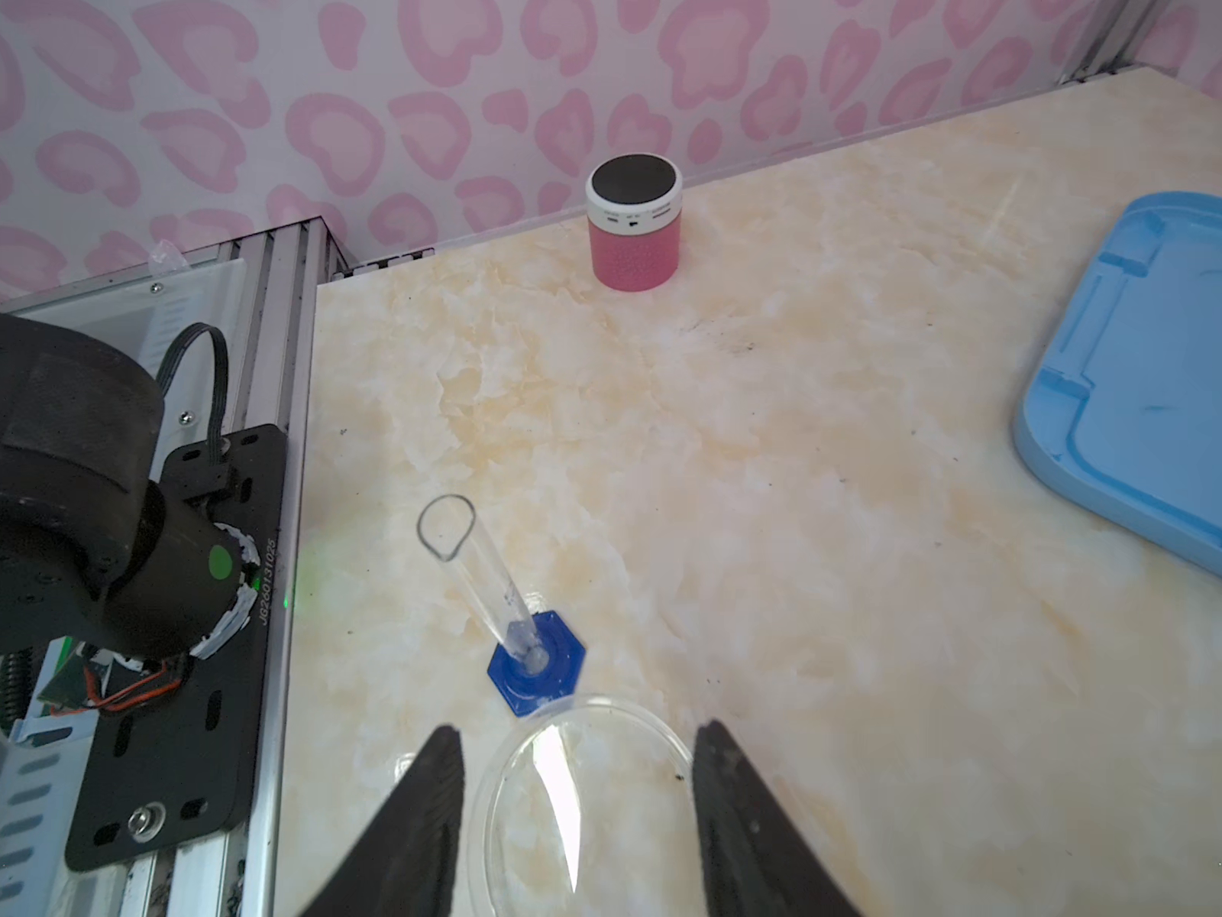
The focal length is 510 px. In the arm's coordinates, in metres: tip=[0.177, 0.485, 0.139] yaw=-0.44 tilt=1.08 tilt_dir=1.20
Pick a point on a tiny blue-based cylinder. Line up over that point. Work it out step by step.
Tiny blue-based cylinder: pixel (534, 664)
Where the gripper would land: (610, 800)
Error right in the image ≈ -0.029 m
Error up in the image ≈ 0.046 m
Image right, in the arm's axes = (cos(yaw), sin(yaw)) = (cos(-0.44), sin(-0.44)) = (0.905, -0.426)
Image up, in the arm's axes = (-sin(yaw), cos(yaw)) = (0.426, 0.905)
Move = error right * image right + error up * image up = -0.029 * (0.905, -0.426) + 0.046 * (0.426, 0.905) = (-0.007, 0.054) m
Target = tip + move = (0.177, 0.485) + (-0.007, 0.054) = (0.170, 0.539) m
Distance to move = sqrt((-0.007)^2 + 0.054^2) = 0.054 m
Lined up before moving (within 0.02 m)? 0.054 >= 0.02, so no
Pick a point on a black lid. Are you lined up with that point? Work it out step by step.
Black lid: pixel (635, 181)
Where the gripper would land: (610, 800)
Error right in the image ≈ 0.036 m
Error up in the image ≈ 0.304 m
Image right, in the arm's axes = (cos(yaw), sin(yaw)) = (cos(-0.44), sin(-0.44)) = (0.905, -0.426)
Image up, in the arm's axes = (-sin(yaw), cos(yaw)) = (0.426, 0.905)
Move = error right * image right + error up * image up = 0.036 * (0.905, -0.426) + 0.304 * (0.426, 0.905) = (0.162, 0.260) m
Target = tip + move = (0.177, 0.485) + (0.162, 0.260) = (0.339, 0.745) m
Distance to move = sqrt(0.162^2 + 0.260^2) = 0.306 m
Lined up (within 0.02 m)? 0.306 >= 0.02, so no
